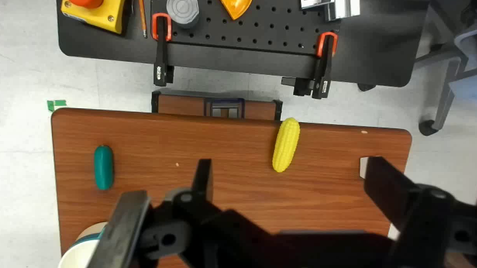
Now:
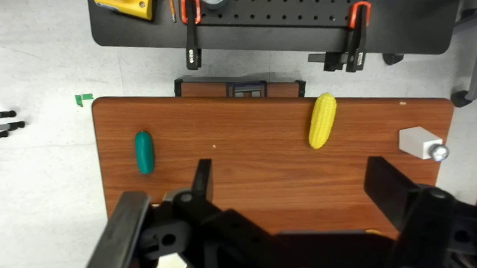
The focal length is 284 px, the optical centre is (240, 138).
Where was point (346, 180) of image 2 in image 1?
[309, 204]
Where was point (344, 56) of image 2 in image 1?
[312, 82]
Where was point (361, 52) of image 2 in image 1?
[326, 81]
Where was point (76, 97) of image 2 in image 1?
[48, 102]
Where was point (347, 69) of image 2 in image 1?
[313, 96]
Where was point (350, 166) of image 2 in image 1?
[313, 191]
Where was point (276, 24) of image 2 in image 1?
[247, 48]
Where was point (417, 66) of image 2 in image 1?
[389, 94]
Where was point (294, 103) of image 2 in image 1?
[260, 126]
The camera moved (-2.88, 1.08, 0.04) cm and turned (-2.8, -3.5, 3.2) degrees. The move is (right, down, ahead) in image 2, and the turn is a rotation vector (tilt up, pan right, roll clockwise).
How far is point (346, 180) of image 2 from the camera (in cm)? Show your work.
Match in image 1: (309, 204)
Lens distortion: small
With the camera's turn undone = (309, 204) rotated by (2.8, 3.5, -3.2) degrees = (330, 186)
Parallax in x = 330 - 346 = -16 px
Pixels from centre = 330 - 240 = 90 px
Depth = (focal length * move right - pixels from centre * move ahead) / parallax = (284 * (-2.88) - 90 * 0.04) / (-16) = (-817.92 - 3.6) / (-16) = -821.52 / (-16) = 51.3 cm
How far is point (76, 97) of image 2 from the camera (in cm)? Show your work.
Match in image 1: (48, 102)
Lens distortion: small
With the camera's turn undone = (48, 102) rotated by (2.8, 3.5, -3.2) degrees = (69, 99)
Parallax in x = 69 - 76 = -7 px, too small to triangulate
Estimated depth: about 113.4 cm
